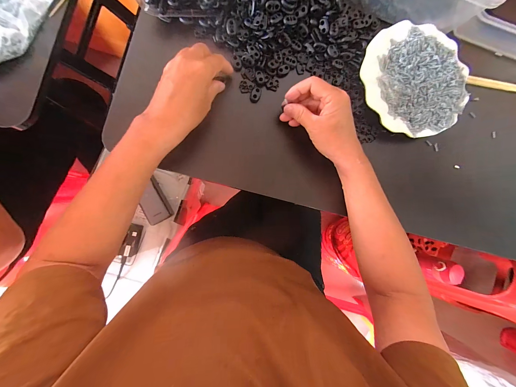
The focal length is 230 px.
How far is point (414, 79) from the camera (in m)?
0.36
